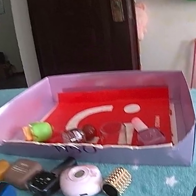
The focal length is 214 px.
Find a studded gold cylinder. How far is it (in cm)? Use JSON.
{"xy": [118, 182], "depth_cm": 22.9}
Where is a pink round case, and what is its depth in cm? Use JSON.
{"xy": [81, 181], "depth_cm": 23.4}
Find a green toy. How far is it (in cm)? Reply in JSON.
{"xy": [39, 130], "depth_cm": 33.4}
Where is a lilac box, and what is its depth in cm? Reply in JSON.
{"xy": [19, 109], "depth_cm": 39.5}
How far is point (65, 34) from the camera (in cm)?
122.6
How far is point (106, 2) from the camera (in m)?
0.96
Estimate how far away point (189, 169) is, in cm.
25.6
